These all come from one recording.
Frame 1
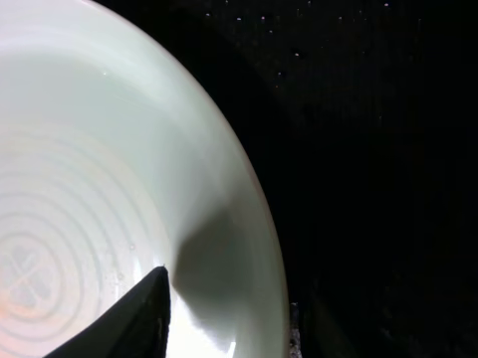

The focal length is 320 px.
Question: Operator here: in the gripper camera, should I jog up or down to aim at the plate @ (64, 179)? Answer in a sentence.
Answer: To face the plate @ (64, 179) head-on, the arm should shift in its camera frame up.

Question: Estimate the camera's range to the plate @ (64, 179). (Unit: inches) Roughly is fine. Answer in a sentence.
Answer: The photo places the plate @ (64, 179) at a depth of 4 inches.

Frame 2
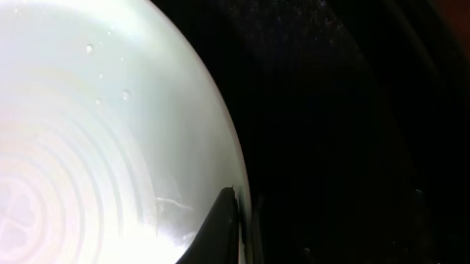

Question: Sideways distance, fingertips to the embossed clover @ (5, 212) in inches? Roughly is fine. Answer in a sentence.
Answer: The left/right displacement of the embossed clover @ (5, 212) relative to the tool tip is 3 inches to the left.

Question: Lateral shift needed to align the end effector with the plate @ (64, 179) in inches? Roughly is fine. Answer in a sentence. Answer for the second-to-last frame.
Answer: The left/right gap between the gripper fingers and the plate @ (64, 179) measures 2 inches to the left.

